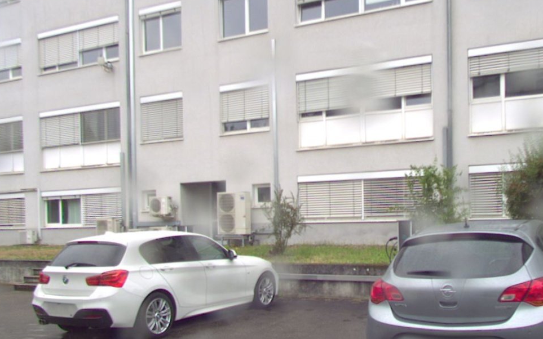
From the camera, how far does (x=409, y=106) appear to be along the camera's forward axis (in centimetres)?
1596

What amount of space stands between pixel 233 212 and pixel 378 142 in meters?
5.01

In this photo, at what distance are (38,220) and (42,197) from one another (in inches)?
35.1

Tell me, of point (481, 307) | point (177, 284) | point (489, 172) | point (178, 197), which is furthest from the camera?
point (178, 197)

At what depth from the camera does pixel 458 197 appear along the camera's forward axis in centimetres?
1385

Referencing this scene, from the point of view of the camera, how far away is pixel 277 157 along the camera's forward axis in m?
17.7

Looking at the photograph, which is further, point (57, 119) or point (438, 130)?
point (57, 119)

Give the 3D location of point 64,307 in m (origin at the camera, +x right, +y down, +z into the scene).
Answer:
(-2.62, 1.71, 7.25)

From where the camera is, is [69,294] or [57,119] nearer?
[69,294]

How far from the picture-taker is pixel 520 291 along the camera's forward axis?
4262mm

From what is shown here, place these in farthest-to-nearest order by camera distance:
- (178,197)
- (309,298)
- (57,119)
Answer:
(57,119), (178,197), (309,298)

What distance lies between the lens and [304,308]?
31.8 ft

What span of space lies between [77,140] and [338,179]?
11.0m

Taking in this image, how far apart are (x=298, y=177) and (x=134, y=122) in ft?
22.6

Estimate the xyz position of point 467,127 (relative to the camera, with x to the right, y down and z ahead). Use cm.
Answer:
(528, -110, 1496)

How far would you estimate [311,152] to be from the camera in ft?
56.7

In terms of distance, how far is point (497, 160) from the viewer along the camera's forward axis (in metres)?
14.5

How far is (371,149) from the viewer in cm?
1630

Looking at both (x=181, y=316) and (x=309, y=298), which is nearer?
(x=181, y=316)

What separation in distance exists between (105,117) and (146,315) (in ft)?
51.7

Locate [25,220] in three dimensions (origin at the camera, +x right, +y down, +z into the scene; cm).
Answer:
(-989, 206, 2357)

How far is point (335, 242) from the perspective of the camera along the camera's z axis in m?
16.5

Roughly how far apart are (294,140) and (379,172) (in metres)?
2.95
